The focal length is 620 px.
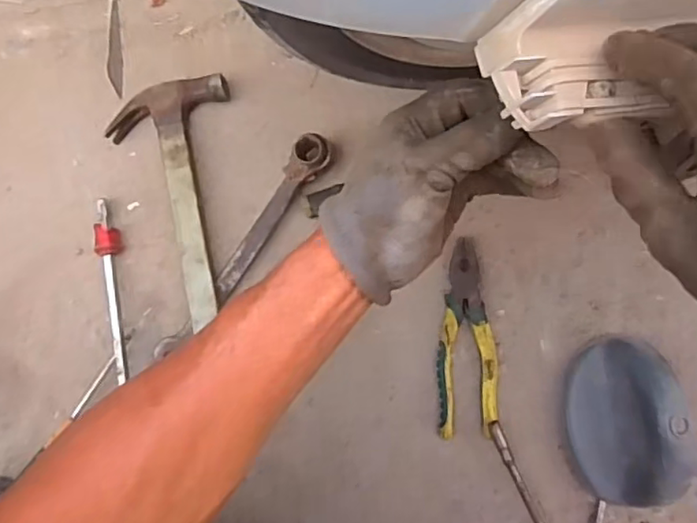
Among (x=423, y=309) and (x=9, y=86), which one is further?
(x=9, y=86)

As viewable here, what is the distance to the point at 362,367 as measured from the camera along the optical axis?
628 mm

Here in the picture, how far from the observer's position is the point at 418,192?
12.56 inches

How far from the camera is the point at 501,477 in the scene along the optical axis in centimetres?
60.5

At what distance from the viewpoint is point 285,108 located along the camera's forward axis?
26.37 inches

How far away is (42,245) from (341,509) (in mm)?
411

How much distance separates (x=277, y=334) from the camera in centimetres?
34.6

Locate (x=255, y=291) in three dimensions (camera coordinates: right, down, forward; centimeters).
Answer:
(-5.0, 1.6, 34.9)

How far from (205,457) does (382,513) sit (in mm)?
315

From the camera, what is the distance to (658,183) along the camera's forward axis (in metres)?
0.26

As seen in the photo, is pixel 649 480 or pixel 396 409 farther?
pixel 396 409

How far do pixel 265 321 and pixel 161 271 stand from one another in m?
0.36

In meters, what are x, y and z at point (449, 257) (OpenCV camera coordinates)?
(0.102, -0.005, 0.614)

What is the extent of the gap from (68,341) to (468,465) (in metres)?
0.42

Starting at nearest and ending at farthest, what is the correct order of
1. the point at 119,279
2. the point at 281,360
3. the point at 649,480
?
the point at 281,360 < the point at 649,480 < the point at 119,279

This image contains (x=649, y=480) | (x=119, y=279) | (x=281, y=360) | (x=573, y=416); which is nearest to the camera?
(x=281, y=360)

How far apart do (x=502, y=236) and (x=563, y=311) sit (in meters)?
0.10

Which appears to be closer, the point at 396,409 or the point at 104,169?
the point at 396,409

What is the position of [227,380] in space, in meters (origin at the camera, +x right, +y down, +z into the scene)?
(-0.062, 0.062, 0.342)

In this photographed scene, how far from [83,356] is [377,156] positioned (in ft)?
1.50

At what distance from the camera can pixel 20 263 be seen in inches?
27.23

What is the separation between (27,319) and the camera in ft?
2.25

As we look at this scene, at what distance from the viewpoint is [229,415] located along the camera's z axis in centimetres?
34.3
